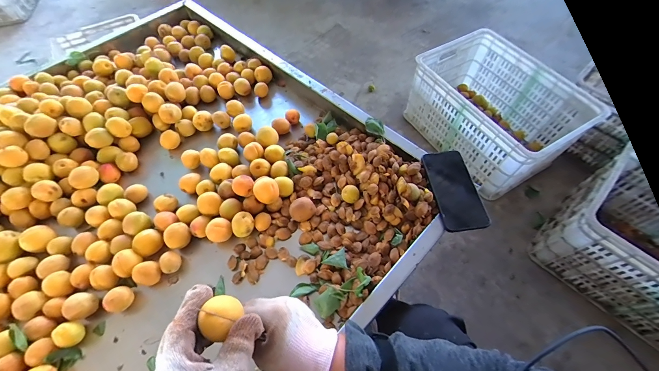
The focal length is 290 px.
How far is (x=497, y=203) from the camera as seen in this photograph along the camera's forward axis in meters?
1.09

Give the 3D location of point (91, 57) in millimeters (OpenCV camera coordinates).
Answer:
(-674, -363, 806)

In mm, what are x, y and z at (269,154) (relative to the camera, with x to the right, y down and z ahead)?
(-129, -67, 616)

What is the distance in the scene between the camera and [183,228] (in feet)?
1.76

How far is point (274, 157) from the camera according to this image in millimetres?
614

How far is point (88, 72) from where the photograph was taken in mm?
791

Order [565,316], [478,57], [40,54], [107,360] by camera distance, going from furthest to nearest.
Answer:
[40,54] → [478,57] → [565,316] → [107,360]

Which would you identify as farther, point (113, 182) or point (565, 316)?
point (565, 316)

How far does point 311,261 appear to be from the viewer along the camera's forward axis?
1.705 feet

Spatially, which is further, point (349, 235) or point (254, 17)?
point (254, 17)

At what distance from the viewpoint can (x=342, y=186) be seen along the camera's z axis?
580mm

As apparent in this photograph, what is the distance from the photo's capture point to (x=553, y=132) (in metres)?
1.10

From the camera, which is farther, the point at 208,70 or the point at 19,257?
the point at 208,70

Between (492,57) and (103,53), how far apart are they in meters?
1.38

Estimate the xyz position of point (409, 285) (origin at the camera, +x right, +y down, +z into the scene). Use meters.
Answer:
(0.266, 0.331, 0.944)

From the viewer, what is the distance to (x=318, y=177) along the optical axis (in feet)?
2.03

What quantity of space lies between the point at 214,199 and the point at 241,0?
71.87 inches

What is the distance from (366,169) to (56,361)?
60.7 cm

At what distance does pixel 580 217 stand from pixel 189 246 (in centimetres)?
97.6

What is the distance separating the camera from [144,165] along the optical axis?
685 millimetres

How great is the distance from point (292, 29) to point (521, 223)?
1.49 m

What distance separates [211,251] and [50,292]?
0.26 meters

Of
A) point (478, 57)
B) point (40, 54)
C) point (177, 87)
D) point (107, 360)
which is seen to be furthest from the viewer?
point (40, 54)
